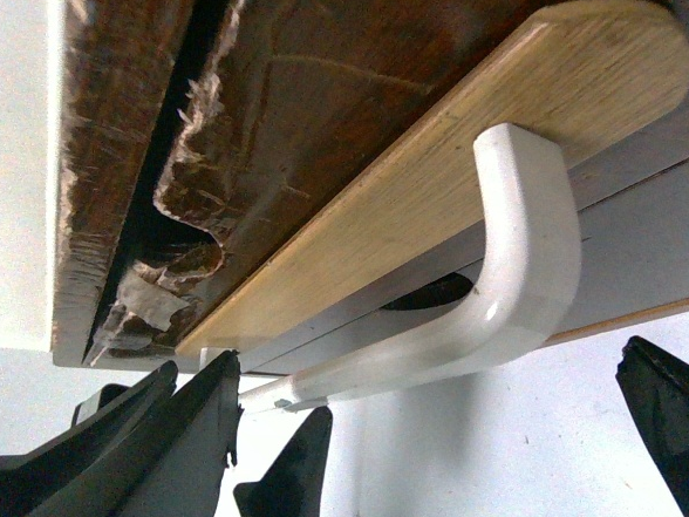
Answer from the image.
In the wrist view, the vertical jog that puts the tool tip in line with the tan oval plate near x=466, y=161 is 4.6 centimetres up.
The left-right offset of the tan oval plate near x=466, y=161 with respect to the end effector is 0.6 centimetres to the right.
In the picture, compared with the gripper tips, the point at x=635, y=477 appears lower.
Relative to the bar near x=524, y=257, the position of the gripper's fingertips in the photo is lower.
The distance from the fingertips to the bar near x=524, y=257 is 4.9 centimetres.
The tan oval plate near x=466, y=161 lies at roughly 7.0 centimetres from the camera.
